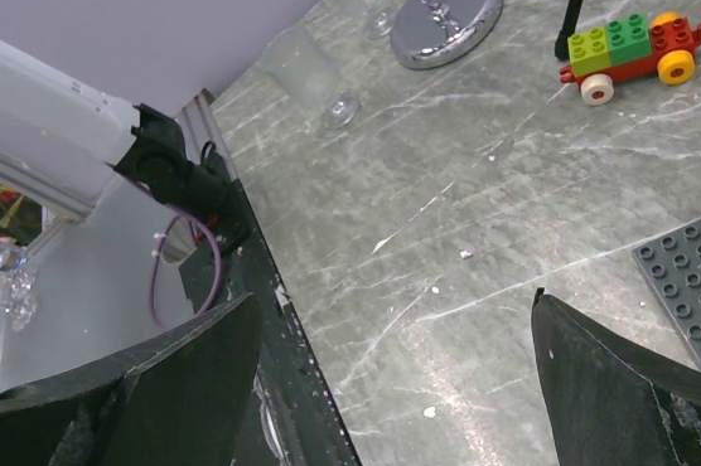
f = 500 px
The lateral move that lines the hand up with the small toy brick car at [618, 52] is 18 cm to the right.
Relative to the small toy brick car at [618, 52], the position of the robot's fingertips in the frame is lower.
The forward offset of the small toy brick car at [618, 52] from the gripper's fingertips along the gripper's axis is 31 cm.
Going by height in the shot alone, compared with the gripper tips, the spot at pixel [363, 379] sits lower.
